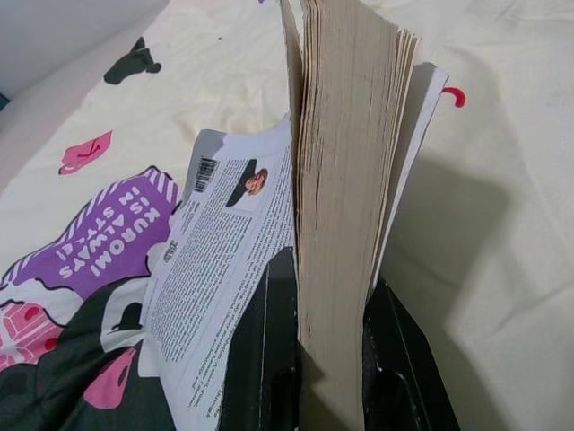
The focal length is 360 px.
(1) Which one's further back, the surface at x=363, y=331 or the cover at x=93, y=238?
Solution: The cover at x=93, y=238.
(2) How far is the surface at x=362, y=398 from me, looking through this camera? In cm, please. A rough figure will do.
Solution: 7 cm.
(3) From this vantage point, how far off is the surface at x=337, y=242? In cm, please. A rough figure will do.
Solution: 8 cm.
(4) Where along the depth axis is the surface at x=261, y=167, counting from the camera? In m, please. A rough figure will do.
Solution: 0.18 m.
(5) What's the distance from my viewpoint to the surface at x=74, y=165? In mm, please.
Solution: 436 mm.
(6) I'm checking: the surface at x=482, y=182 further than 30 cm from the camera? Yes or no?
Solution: No.
